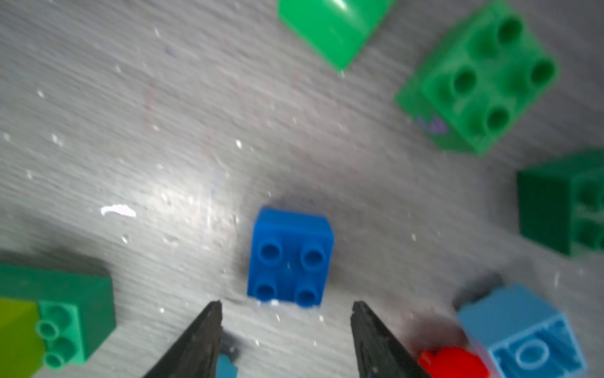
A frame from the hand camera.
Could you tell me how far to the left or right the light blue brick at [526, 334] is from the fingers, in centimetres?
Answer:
9.6 cm to the right.
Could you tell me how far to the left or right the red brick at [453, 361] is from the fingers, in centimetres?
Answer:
8.1 cm to the right.
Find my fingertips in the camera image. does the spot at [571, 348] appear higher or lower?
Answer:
Lower.
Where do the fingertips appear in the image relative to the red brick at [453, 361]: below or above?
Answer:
Above.
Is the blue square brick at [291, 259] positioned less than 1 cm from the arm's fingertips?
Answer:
No.
